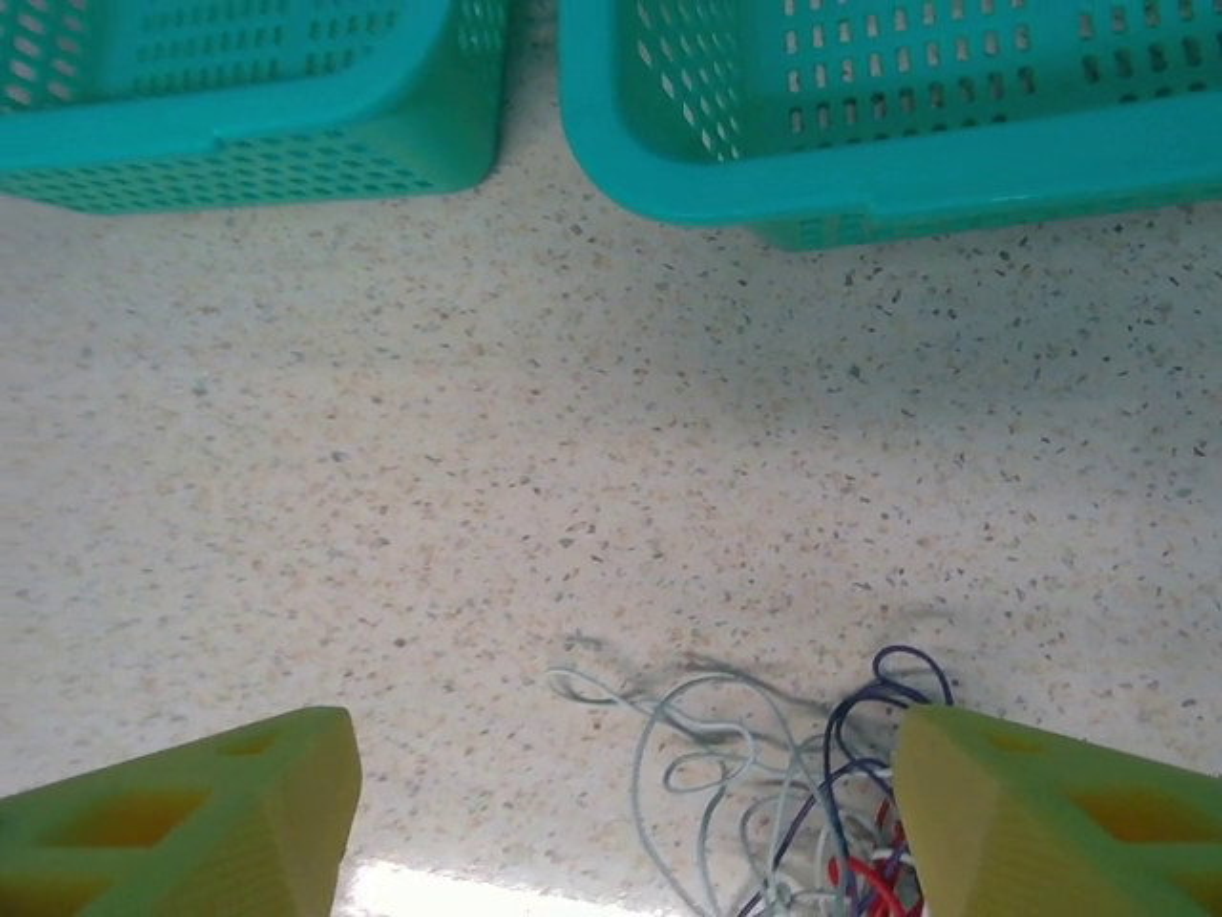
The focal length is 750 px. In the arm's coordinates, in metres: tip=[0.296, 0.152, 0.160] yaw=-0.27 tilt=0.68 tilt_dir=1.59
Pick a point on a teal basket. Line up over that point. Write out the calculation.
Teal basket: at (816, 123)
Going straight down, the gripper lands at: (731, 661)
Offset right in the image ≈ 0.037 m
Offset up in the image ≈ 0.177 m
Image right, in the arm's axes = (cos(yaw), sin(yaw)) = (cos(-0.27), sin(-0.27)) = (0.964, -0.267)
Image up, in the arm's axes = (-sin(yaw), cos(yaw)) = (0.267, 0.964)
Move = offset right × image right + offset up × image up = 0.037 × (0.964, -0.267) + 0.177 × (0.267, 0.964) = (0.083, 0.161) m
Goal = tip + move = (0.296, 0.152) + (0.083, 0.161) = (0.379, 0.313) m
Distance to move = √(0.083² + 0.161²) = 0.181 m
Lined up to begin with (within 0.02 m)? 0.181 ≥ 0.02, so no
